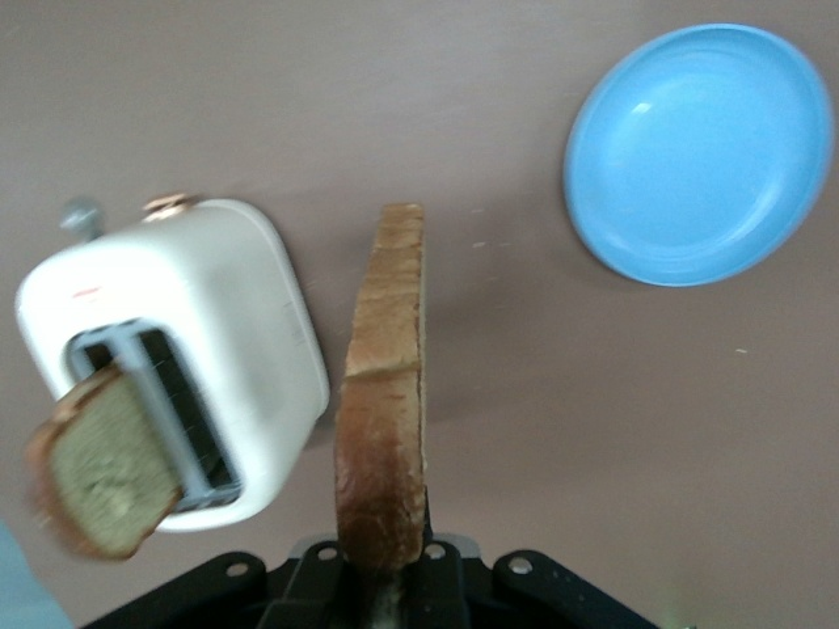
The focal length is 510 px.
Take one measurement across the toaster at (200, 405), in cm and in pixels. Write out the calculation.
Actual size ≈ 21.8 cm
Edges: (127, 227), (246, 518)
Size in pixels = √((246 − 127)² + (518 − 227)²) = 314 px
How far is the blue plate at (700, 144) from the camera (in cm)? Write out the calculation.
Actual size ≈ 19.9 cm
Edges: (698, 26), (698, 283)
Size in pixels = 283 − 26 = 257 px
Distance = focal length × actual size / size in pixels = 510 × 19.9 / 257 = 39.5 cm
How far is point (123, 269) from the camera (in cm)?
30.6
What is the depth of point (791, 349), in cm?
47.4
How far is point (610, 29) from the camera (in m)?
0.39
